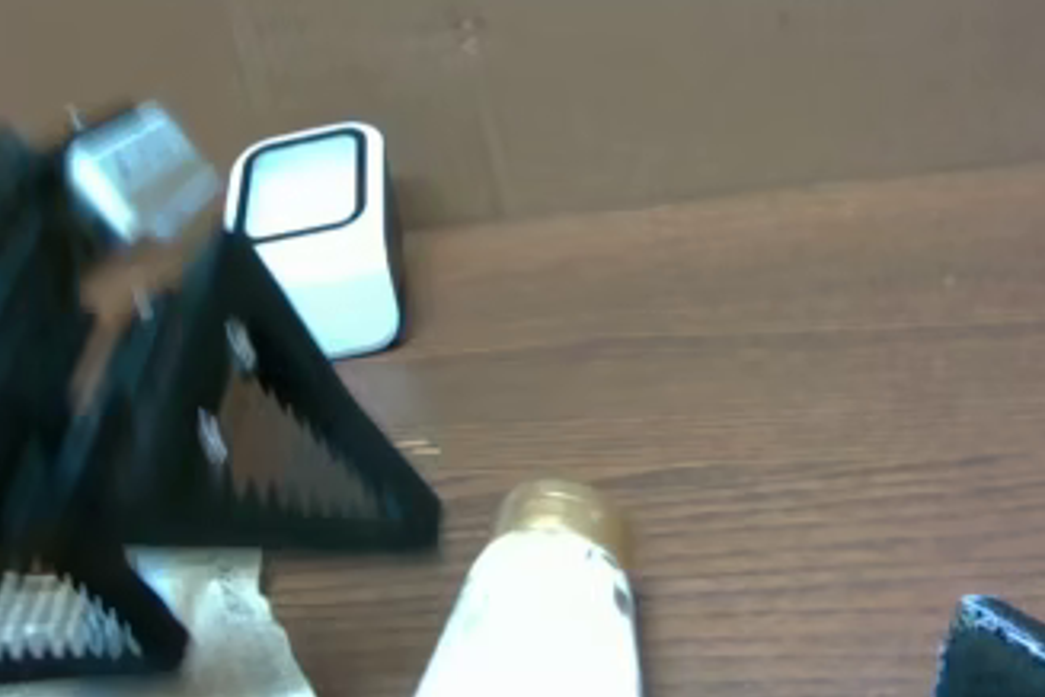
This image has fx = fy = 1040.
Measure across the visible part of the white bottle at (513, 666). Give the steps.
Actual size: about 5.4 cm
Edges: (432, 663), (636, 673)
Apparent size = sqrt((636 - 432)^2 + (673 - 663)^2) = 204 px
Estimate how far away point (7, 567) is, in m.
0.181
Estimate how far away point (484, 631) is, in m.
0.279
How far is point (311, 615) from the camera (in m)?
0.377
